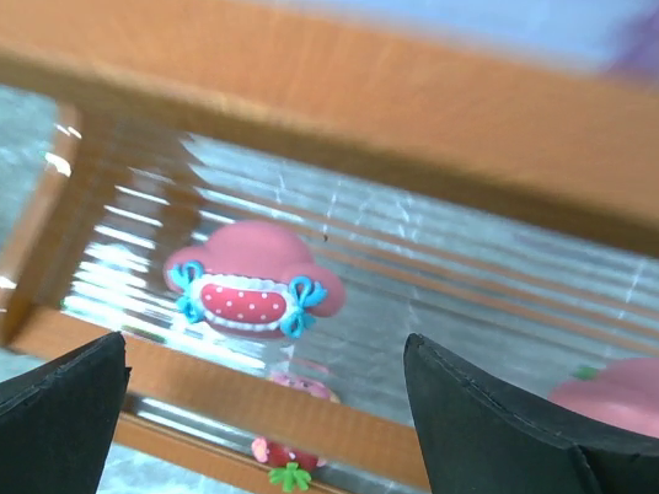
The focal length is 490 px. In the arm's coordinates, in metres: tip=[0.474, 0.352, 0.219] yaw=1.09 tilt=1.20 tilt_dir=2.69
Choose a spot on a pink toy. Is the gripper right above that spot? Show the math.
Pink toy: at (253, 283)
Where the gripper would land: (264, 346)
Offset right in the image ≈ -0.003 m
Offset up in the image ≈ 0.016 m
Image right, in the arm's axes = (cos(yaw), sin(yaw)) = (cos(1.09), sin(1.09)) = (0.462, 0.887)
Image up, in the arm's axes = (-sin(yaw), cos(yaw)) = (-0.887, 0.462)
Move = offset right · image right + offset up · image up = -0.003 · (0.462, 0.887) + 0.016 · (-0.887, 0.462) = (-0.016, 0.005) m
New position = tip + move = (0.474, 0.352) + (-0.016, 0.005) = (0.458, 0.357) m
Distance to move = √((-0.016)² + 0.005²) = 0.017 m
Lined up (within 0.02 m)? 0.017 < 0.02, so yes
